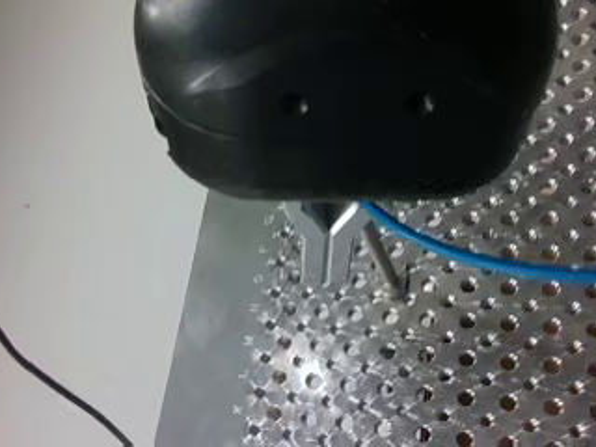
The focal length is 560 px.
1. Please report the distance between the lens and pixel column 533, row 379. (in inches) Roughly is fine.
11in
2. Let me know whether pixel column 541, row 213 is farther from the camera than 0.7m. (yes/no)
no
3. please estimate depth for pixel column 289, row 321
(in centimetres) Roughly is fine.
33cm
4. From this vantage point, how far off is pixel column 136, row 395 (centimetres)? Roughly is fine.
35cm
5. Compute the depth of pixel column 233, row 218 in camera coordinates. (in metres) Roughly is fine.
0.37m
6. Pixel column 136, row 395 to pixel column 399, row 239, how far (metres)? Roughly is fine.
0.19m
